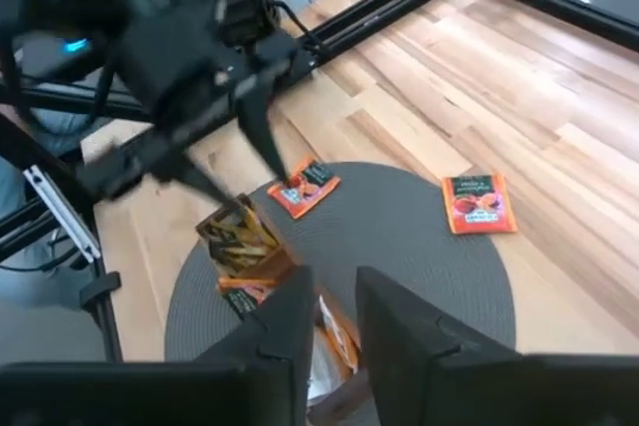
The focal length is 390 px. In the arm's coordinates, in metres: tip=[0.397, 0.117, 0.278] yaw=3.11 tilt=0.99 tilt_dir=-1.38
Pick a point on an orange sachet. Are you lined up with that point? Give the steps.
Orange sachet: pixel (476, 200)
Where the gripper would land, going straight down: (416, 411)
Offset right in the image: about 0.097 m
Offset up in the image: about 0.202 m
Image right, in the arm's axes = (cos(yaw), sin(yaw)) = (cos(3.11), sin(3.11)) = (-1.000, 0.032)
Image up, in the arm's axes = (-sin(yaw), cos(yaw)) = (-0.032, -1.000)
Move = offset right * image right + offset up * image up = 0.097 * (-1.000, 0.032) + 0.202 * (-0.032, -1.000) = (-0.103, -0.199) m
Target = tip + move = (0.397, 0.117) + (-0.103, -0.199) = (0.294, -0.082) m
Length of the move = sqrt((-0.103)^2 + (-0.199)^2) = 0.224 m
Lined up (within 0.02 m)? 0.224 >= 0.02, so no
